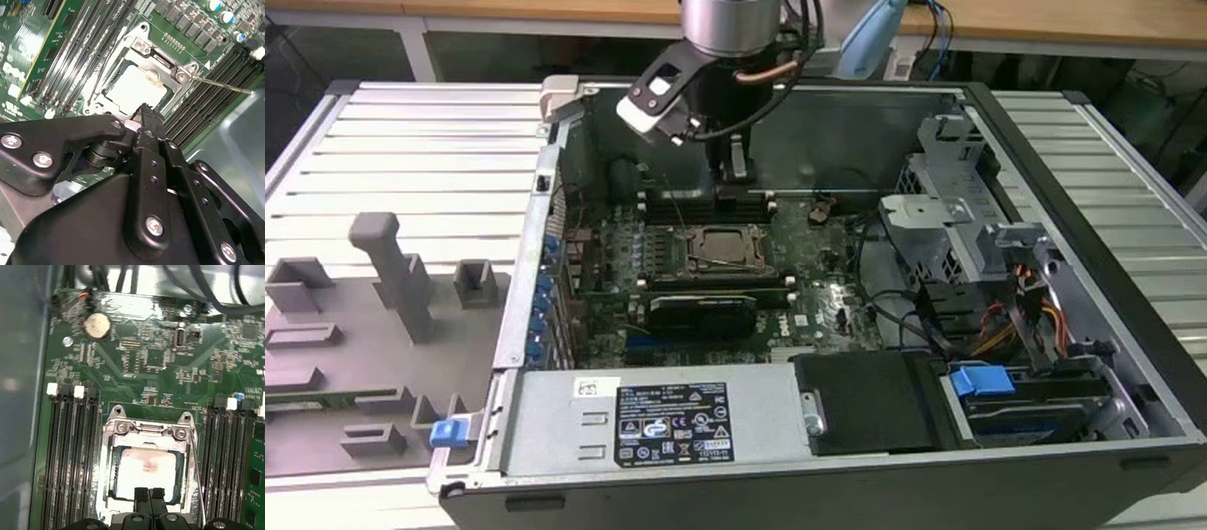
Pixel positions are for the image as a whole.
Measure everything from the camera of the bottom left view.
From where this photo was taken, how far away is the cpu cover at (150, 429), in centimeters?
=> Approximately 21.5 centimeters.
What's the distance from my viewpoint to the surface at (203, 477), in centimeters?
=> Approximately 21.7 centimeters.
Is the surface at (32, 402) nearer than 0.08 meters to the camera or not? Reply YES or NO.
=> NO.
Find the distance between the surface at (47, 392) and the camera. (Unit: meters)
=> Approximately 0.204 meters.
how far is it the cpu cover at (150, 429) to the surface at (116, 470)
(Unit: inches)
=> Approximately 1.7 inches.
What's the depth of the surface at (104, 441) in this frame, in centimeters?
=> Approximately 21.9 centimeters.
